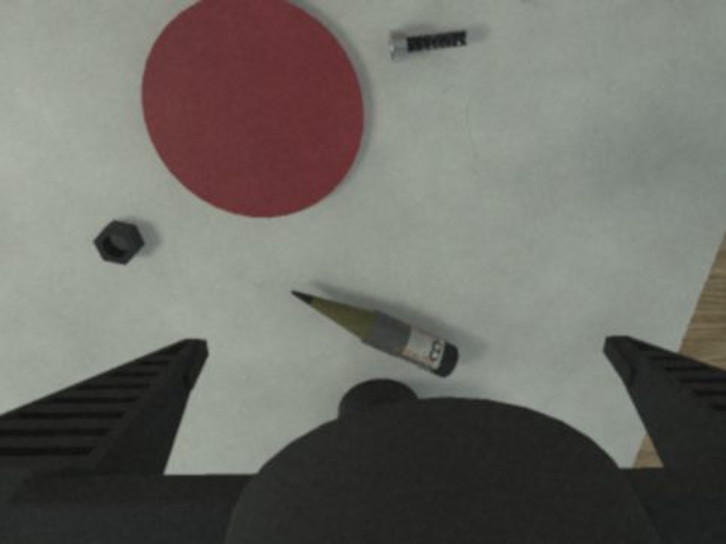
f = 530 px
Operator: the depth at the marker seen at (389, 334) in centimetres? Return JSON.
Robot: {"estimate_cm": 24.1}
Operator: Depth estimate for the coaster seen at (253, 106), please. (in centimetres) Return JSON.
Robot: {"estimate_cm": 20.6}
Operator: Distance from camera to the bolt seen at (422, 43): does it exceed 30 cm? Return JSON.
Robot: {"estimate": false}
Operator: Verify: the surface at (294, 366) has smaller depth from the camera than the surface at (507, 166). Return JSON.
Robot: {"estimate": false}
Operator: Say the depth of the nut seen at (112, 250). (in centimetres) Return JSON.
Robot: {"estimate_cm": 23.2}
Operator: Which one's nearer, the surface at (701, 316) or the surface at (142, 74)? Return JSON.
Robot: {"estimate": "surface at (142, 74)"}
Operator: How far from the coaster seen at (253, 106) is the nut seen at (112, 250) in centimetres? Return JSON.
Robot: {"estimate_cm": 8.9}
